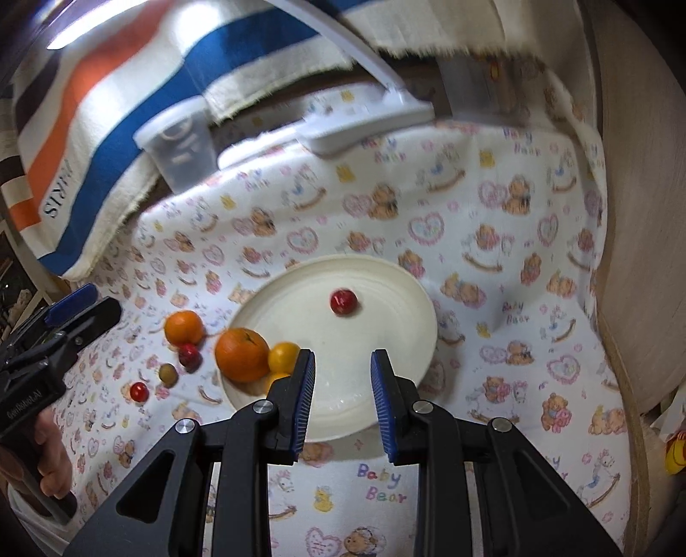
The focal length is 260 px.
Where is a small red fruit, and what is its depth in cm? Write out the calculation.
Pixel: (343, 301)
Edges: (338, 289), (349, 316)
Apparent span = sqrt((349 - 338)**2 + (316 - 289)**2) = 29 px
Physical span ~ 2.7 cm
Depth = focal length * physical span / apparent span = 260 * 2.7 / 29 = 24.2 cm
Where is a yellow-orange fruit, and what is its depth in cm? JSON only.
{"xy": [284, 354], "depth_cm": 19.9}
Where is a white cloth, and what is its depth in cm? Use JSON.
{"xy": [493, 240], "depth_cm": 21.3}
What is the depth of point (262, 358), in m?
0.20
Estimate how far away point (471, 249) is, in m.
0.23
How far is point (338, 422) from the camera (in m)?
0.17
